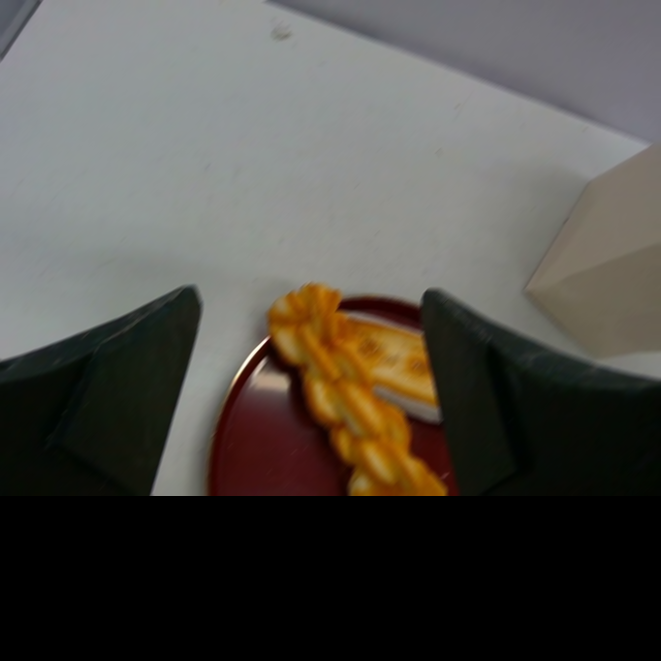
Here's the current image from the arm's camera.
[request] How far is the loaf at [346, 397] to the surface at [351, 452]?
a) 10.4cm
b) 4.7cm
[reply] b
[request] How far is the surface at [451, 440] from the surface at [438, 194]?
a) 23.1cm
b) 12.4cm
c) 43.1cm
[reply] c
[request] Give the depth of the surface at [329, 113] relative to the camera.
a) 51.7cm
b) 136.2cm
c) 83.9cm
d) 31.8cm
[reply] a
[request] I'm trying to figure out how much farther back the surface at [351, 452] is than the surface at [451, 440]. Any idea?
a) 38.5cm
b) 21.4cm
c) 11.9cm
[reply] b
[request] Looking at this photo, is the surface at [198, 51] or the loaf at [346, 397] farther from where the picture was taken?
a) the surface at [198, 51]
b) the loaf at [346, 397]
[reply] a
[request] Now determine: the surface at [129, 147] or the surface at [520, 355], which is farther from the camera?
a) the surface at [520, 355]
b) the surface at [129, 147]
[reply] b
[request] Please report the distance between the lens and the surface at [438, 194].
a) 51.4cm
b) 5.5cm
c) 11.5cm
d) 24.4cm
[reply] a
